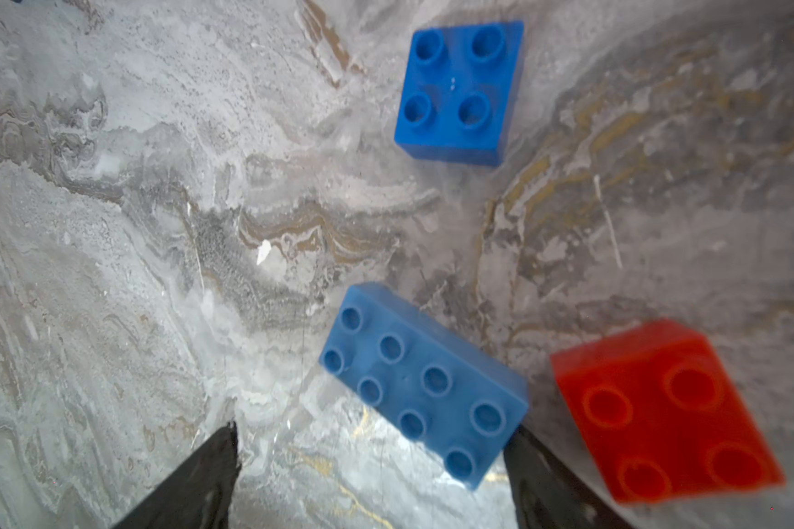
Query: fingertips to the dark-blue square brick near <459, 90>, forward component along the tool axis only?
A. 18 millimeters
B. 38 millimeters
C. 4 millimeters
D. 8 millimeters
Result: B. 38 millimeters
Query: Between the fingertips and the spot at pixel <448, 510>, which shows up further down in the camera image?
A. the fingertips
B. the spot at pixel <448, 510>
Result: B. the spot at pixel <448, 510>
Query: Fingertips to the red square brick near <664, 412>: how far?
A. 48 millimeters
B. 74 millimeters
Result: B. 74 millimeters
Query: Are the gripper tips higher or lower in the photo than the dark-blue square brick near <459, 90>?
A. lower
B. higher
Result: A. lower
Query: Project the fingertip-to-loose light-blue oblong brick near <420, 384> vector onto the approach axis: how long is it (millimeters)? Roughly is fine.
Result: 8 millimeters
